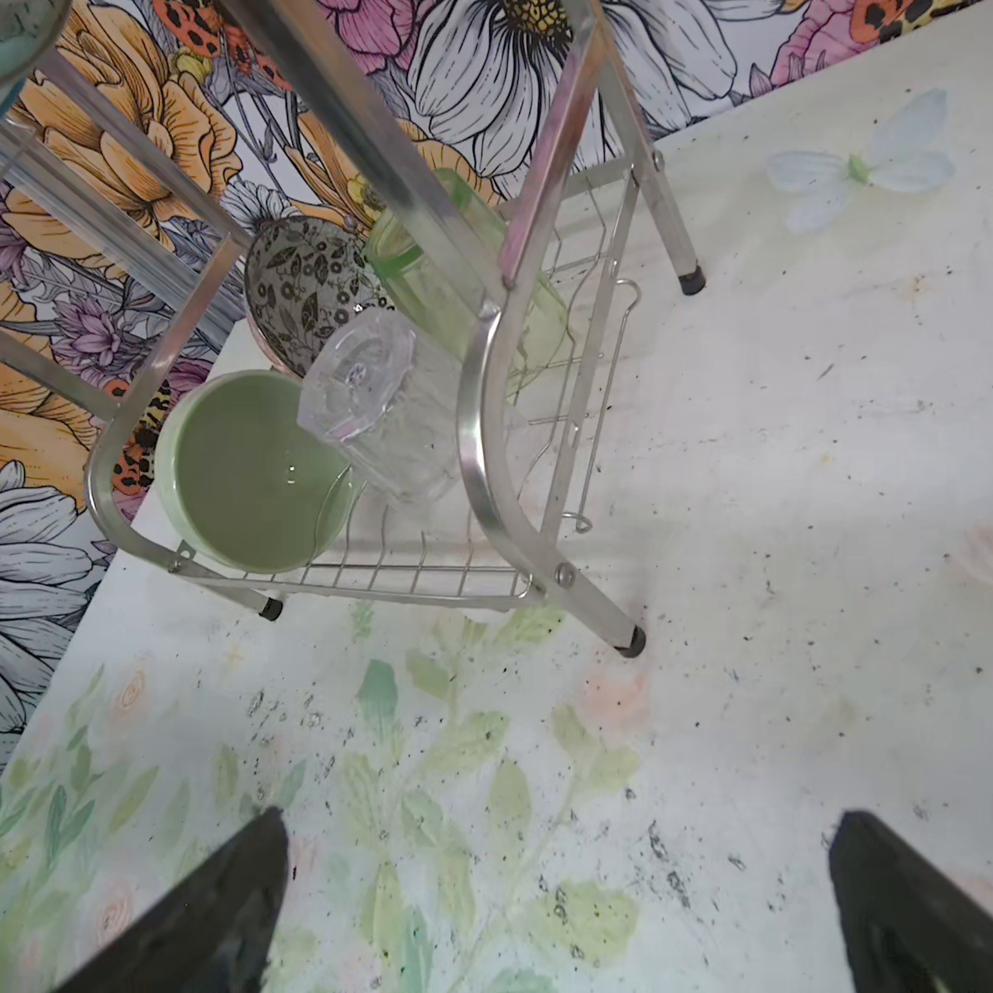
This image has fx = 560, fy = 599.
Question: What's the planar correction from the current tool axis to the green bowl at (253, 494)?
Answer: It's 18.1 centimeters left and 4.8 centimeters down.

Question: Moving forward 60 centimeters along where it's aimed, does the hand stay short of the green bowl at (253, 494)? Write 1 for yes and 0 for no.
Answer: 0

